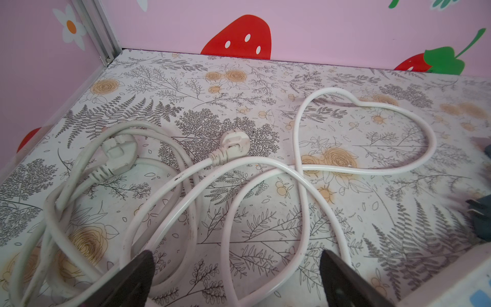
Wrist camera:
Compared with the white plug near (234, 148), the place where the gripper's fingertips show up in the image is lower.
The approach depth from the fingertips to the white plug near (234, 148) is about 0.096 m.
